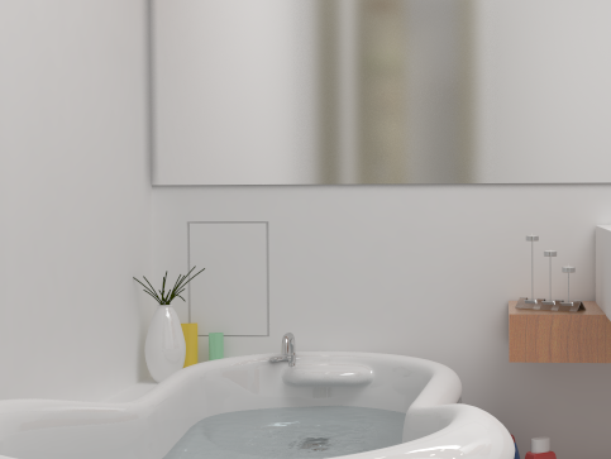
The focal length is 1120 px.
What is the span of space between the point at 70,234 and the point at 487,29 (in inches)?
50.5

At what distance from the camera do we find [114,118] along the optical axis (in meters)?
3.01

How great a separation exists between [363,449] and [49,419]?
0.74 meters

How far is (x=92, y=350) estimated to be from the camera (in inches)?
113

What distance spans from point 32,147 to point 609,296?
1383 millimetres

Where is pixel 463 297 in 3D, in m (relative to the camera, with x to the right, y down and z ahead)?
(0.45, 0.20, 3.18)

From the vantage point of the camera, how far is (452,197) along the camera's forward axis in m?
3.17

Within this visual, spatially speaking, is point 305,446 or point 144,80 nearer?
point 305,446

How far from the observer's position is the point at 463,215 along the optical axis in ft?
10.4

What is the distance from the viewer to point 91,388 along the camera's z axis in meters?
2.85

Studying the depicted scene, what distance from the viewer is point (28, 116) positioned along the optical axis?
8.15 feet

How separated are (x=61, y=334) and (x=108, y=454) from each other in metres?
0.44

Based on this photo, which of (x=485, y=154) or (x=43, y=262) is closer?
(x=43, y=262)

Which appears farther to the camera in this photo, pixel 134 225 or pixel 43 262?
pixel 134 225

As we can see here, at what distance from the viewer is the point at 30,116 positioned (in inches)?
98.3

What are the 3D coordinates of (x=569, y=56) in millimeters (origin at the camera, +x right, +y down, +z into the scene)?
(741, -487, 3096)

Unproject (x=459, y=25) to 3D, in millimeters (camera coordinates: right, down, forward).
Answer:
(437, -576, 3147)

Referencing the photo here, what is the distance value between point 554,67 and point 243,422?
130 cm

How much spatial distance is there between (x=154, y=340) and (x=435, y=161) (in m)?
0.93

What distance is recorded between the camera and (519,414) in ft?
10.4

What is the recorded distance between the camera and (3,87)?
7.75ft
